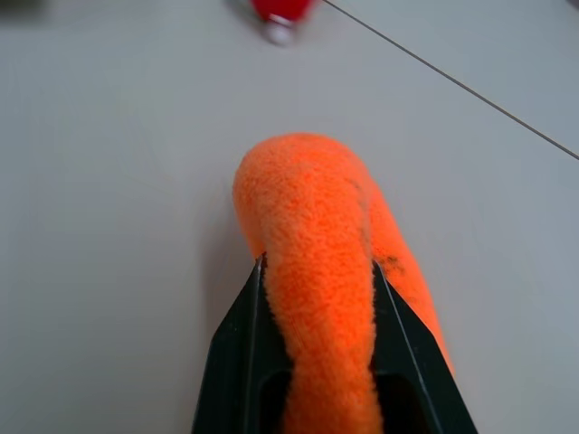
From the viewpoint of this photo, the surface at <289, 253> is 6.6 centimetres away.
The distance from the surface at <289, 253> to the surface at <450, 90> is 22.1 centimetres.
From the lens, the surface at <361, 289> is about 6.4 centimetres away.
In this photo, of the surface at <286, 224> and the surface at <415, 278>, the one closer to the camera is the surface at <286, 224>.
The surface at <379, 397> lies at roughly 5.6 centimetres from the camera.
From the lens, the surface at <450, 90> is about 23.5 centimetres away.
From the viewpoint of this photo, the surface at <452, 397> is 5.4 centimetres away.
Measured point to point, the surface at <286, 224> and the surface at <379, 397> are 3.4 centimetres apart.
